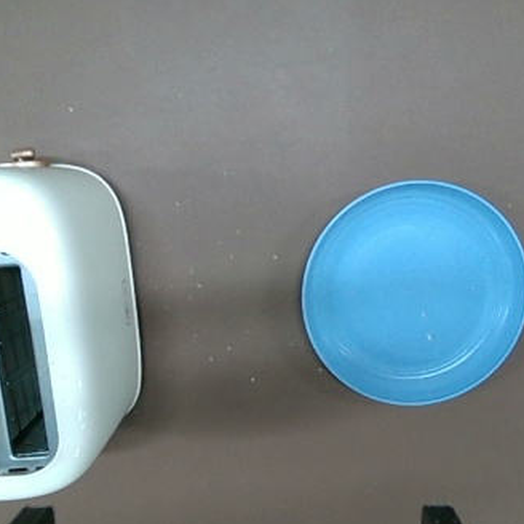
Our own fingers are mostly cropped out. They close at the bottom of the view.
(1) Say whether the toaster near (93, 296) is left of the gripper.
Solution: yep
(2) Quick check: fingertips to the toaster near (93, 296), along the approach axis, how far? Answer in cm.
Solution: Approx. 27.4 centimeters.
